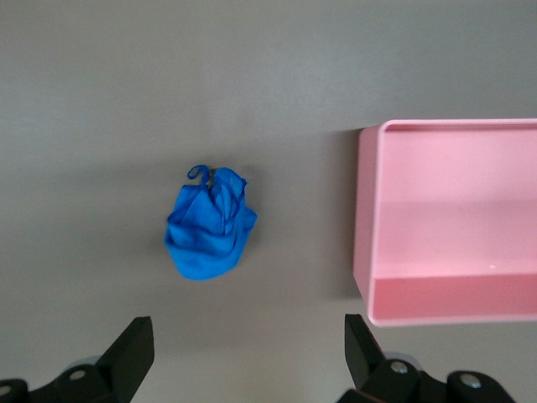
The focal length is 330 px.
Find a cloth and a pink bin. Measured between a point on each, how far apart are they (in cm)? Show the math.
Cloth: pixel (211, 222), depth ≈ 39.0 cm
Pink bin: pixel (446, 239), depth ≈ 46.2 cm
Offset in the image plane ≈ 32.4 cm
Depth offset = 46.2 − 39.0 = 7.2 cm
Total distance = √(offset in the image plane² + depth offset²) = √(32.4² + 7.2²) = 33.2 cm
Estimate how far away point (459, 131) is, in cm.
42.4
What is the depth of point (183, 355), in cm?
49.5
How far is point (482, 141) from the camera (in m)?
0.429
